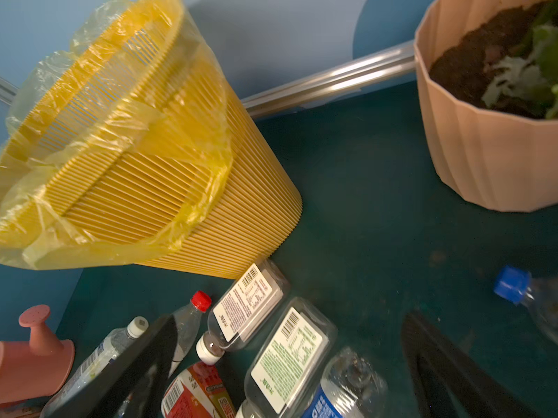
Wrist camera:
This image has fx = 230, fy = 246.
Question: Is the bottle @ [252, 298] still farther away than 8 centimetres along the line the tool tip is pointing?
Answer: Yes.

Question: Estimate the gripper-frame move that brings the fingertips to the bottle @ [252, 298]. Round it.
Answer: 4 centimetres to the left, 20 centimetres down and 18 centimetres forward.

